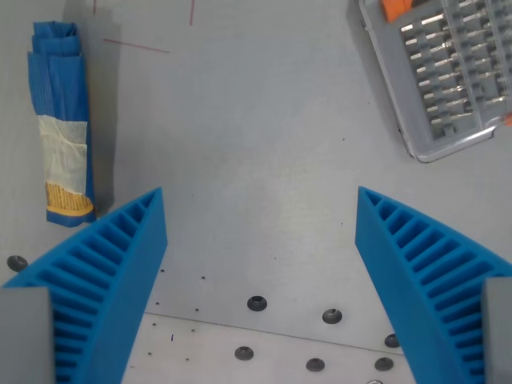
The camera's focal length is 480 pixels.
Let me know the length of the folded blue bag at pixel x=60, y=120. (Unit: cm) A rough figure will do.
about 15 centimetres

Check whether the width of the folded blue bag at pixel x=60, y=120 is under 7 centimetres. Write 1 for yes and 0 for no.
1

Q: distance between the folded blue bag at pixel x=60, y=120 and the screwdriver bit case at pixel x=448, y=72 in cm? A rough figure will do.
about 26 centimetres

